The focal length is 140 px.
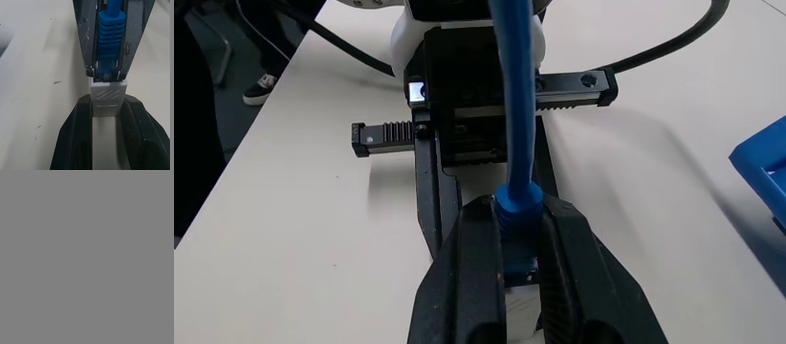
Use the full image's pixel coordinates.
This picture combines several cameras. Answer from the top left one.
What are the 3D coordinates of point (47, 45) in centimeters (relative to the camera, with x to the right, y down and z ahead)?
(-3.9, -4.2, 15.0)

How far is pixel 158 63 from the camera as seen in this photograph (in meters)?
0.122

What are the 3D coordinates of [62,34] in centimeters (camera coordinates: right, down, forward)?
(-2.6, -5.8, 16.2)

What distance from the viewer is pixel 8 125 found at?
98mm

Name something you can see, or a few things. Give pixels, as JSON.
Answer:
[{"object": "cable", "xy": [109, 32]}]

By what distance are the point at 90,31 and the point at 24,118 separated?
0.076 m

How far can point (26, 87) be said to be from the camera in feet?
0.383

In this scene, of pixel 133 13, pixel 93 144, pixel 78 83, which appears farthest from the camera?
pixel 78 83

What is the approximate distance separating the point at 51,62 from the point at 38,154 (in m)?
0.079

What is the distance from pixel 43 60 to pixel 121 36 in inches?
3.70

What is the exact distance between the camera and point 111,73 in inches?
2.75

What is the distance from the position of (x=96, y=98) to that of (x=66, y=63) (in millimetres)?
64

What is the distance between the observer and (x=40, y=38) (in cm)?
16.0

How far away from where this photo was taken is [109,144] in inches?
3.29

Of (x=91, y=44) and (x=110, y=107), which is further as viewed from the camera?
(x=110, y=107)

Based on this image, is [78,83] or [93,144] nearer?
[93,144]

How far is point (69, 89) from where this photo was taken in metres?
0.112

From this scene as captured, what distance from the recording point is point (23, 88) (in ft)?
0.382
